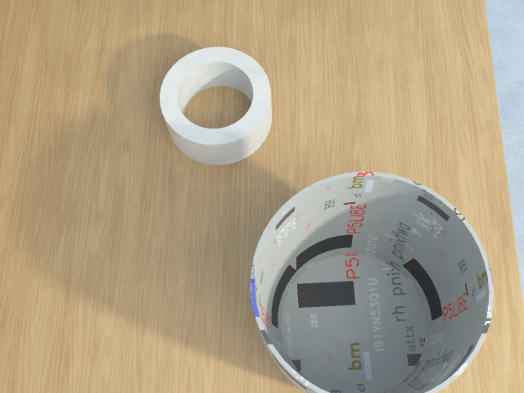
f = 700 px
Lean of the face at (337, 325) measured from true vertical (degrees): 90
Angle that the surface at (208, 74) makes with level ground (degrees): 90
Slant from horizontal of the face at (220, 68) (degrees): 90
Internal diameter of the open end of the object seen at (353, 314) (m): 0.169
